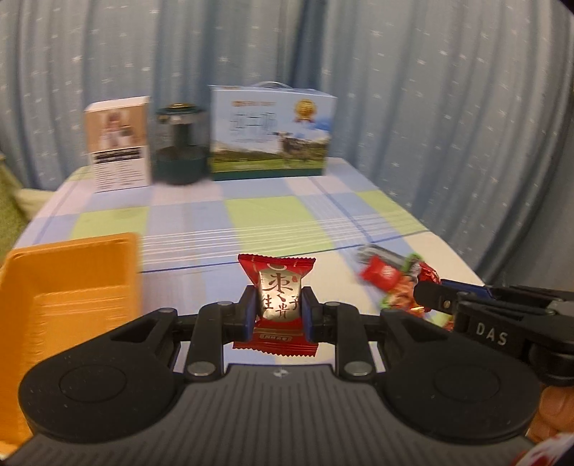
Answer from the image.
Is the tray near (54, 287) out past 20 inches from the camera? Answer yes or no. -> no
So how far is the tray near (54, 287) from the packet near (276, 300)? Reply in plain English. -> The distance is about 13.2 inches.
Give me the depth of the packet near (276, 300). Reply in plain English. -> Roughly 5.7 inches.
